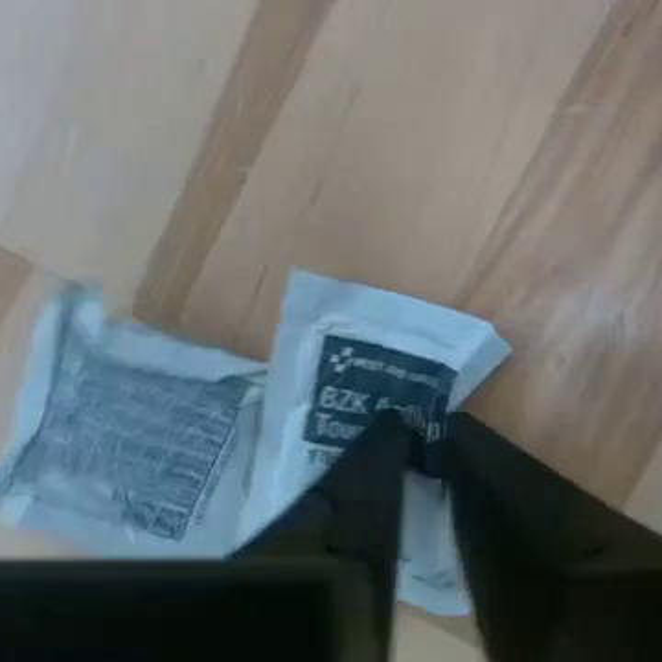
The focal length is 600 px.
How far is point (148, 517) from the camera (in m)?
0.081
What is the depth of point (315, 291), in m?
0.078
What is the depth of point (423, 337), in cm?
7.8
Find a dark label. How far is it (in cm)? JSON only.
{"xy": [374, 377], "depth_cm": 7.9}
